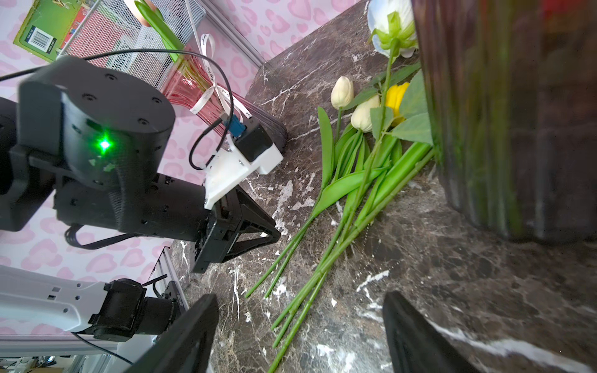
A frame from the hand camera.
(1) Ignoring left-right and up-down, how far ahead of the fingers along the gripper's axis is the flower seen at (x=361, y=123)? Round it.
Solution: 21 cm
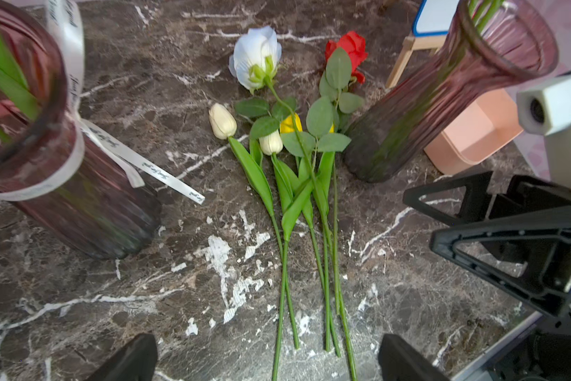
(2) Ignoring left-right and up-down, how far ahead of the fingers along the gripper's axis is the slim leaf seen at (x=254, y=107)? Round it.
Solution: 33 cm
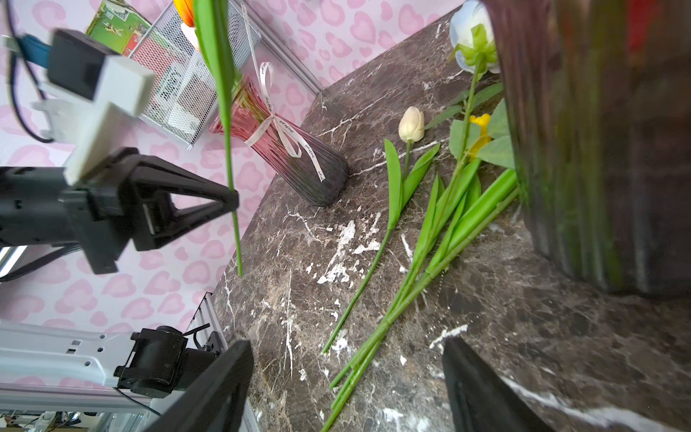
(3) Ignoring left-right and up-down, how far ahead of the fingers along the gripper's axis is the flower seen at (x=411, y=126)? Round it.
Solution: 29 cm
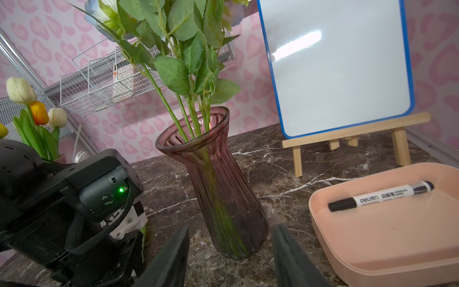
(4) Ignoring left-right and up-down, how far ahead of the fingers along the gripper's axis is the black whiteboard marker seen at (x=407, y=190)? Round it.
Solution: 13 cm
